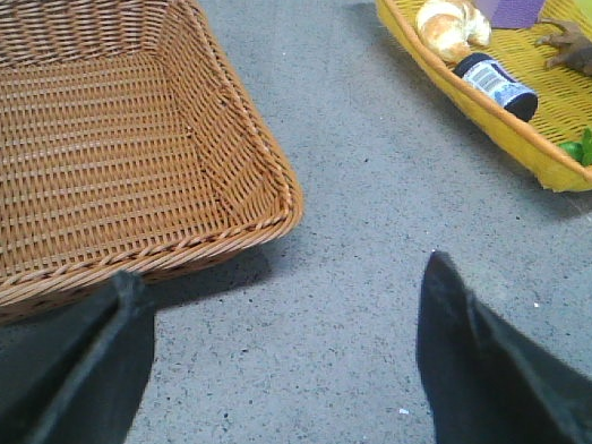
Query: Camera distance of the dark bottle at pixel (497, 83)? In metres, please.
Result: It's 0.512 metres away.
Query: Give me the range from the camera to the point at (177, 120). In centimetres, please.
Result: Somewhere near 48.2 centimetres.
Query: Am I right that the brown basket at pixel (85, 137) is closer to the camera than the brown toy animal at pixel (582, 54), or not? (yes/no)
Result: yes
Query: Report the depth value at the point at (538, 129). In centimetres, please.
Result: Somewhere near 54.3 centimetres.
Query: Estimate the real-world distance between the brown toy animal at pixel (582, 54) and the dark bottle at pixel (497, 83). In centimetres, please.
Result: My estimate is 17.8 centimetres.
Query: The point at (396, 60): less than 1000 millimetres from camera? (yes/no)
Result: yes
